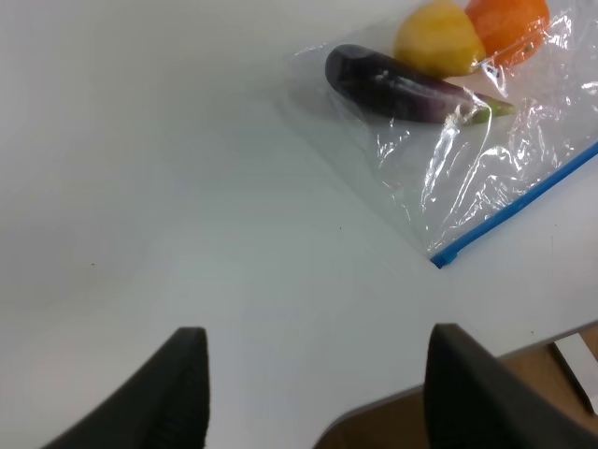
<question>How far back from the lens is the spot at x=355, y=78? Roughly is fine. Write numbers in words.</question>
<answer>five hundred six millimetres</answer>
<question>Judging from the image, how far is the spot at x=75, y=195 from the spot at x=326, y=104? Roughly is fine. Write numbers in words.</question>
<answer>two hundred thirty-four millimetres</answer>
<question>200 millimetres: is the spot at x=377, y=138 farther than that from the camera? Answer yes or no.</question>
<answer>yes</answer>
<question>Which is at a greater distance from the camera, the spot at x=533, y=420 or the spot at x=57, y=92?</question>
<answer>the spot at x=57, y=92</answer>
<question>From where this photo was taken, how far away is the spot at x=326, y=104? Roughly is fine. Write numbers in words.</question>
<answer>five hundred twenty-eight millimetres</answer>
